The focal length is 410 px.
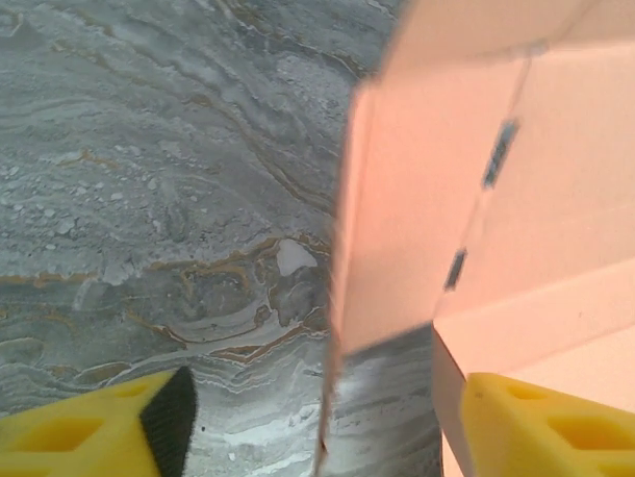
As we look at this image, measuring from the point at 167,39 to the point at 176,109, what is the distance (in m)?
0.04

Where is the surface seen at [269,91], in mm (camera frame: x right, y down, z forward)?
(-27, -83, 231)

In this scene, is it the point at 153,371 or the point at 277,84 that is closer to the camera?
the point at 153,371

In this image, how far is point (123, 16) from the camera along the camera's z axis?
0.650ft

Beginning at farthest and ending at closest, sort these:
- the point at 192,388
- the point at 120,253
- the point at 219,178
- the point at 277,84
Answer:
the point at 277,84, the point at 219,178, the point at 120,253, the point at 192,388

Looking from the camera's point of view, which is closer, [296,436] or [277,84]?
[296,436]

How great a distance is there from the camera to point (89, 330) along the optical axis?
0.476 ft

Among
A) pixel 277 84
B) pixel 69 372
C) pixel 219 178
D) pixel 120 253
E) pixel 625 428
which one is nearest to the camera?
pixel 625 428

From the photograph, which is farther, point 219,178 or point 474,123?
point 219,178

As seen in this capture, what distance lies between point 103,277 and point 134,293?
0.01m

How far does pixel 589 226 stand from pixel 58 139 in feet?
0.68

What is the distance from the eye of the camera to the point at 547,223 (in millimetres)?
138

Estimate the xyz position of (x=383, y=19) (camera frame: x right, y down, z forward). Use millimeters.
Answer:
(52, -172, 320)

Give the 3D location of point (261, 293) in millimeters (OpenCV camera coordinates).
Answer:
(-25, 25, 185)

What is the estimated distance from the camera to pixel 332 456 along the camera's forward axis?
0.17 meters

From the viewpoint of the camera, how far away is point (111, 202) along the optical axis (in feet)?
0.54

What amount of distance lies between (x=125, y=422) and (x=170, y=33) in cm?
20.1

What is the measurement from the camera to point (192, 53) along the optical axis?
21.2cm

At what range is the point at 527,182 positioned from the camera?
119 mm

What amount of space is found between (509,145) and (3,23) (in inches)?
7.85

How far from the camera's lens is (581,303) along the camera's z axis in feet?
0.60

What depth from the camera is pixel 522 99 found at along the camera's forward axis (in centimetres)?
9.7

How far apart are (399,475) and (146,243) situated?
15.5 cm
